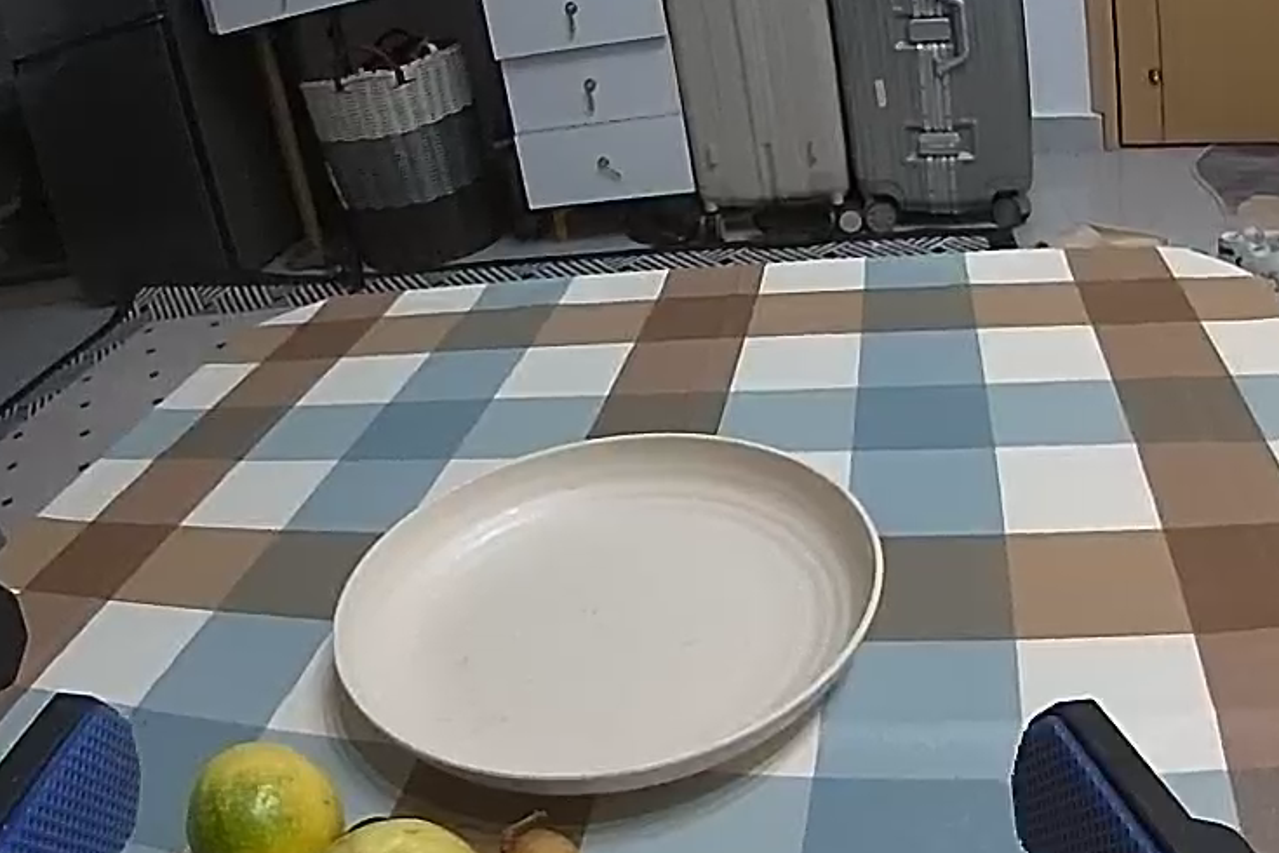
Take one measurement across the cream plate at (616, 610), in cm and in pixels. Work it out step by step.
Actual size ≈ 20.8 cm
Edges: (340, 678), (880, 549)
Size in pixels = √((880 - 340)² + (678 - 549)²) = 555 px
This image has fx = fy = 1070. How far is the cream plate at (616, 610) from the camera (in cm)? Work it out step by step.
Depth = focal length · actual size / size in pixels = 1070 · 20.8 / 555 = 40.1 cm
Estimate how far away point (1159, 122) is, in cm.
250.4
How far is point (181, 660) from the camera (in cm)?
43.9
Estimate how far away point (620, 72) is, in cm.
216.6
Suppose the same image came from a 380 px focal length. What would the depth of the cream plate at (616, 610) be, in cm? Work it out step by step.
Depth = focal length · actual size / size in pixels = 380 · 20.8 / 555 = 14.2 cm
